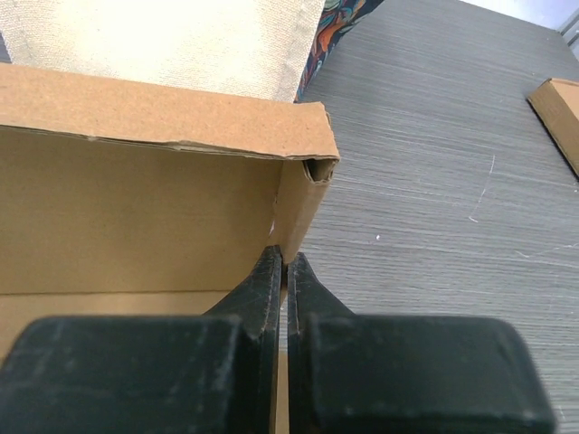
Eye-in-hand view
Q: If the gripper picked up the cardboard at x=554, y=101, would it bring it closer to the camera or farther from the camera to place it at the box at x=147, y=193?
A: Closer.
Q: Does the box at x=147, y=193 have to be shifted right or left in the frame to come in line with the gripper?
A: Right.
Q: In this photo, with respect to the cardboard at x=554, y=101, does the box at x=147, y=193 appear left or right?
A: Left.
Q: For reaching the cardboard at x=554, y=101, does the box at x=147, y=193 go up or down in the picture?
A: Up.
